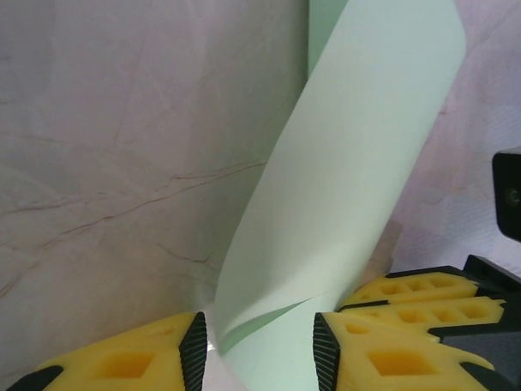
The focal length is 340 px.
The paper at (325, 196) is at a depth of 0.12m.
The up/down move of the end effector in its own frame that lines it up with the paper at (325, 196) is 0.02m up.
I need to move sideways to line up with the paper at (325, 196), and the move is 0.02m right.
